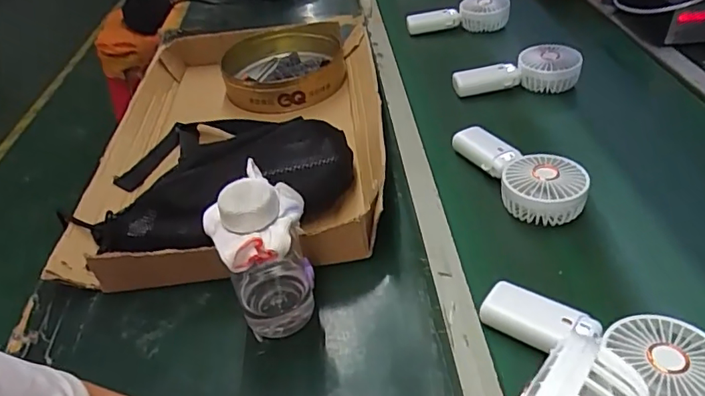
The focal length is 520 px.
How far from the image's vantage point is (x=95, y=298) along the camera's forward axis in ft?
1.66

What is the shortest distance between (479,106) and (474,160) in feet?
0.55

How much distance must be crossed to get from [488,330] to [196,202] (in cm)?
30.7

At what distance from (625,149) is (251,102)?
0.50 metres

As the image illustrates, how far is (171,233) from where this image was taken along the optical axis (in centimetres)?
52.1

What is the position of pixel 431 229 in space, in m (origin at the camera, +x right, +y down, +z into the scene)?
(0.083, 0.033, 0.544)

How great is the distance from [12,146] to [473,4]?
1.62m

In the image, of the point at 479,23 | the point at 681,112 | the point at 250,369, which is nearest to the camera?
the point at 250,369

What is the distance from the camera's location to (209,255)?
18.58 inches

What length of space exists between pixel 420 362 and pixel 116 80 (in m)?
1.21

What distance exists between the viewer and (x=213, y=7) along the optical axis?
1.01 metres

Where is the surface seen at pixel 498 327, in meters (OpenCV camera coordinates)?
(0.128, 0.113, 0.452)

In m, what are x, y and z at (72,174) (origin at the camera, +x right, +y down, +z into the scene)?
(-0.943, -0.078, 1.740)

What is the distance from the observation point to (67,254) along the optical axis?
0.53m

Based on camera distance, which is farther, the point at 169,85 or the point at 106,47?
the point at 106,47

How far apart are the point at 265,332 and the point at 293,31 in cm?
52.1

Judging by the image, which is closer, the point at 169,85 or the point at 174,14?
the point at 169,85

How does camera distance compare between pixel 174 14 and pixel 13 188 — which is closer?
pixel 174 14

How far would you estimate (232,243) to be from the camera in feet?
1.25

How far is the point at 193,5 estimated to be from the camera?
3.222ft

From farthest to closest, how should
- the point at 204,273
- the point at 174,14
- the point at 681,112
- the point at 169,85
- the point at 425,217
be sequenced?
the point at 174,14 > the point at 169,85 > the point at 681,112 > the point at 425,217 > the point at 204,273

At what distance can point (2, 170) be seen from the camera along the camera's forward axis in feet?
5.75

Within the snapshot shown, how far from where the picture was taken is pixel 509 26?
2.972 feet
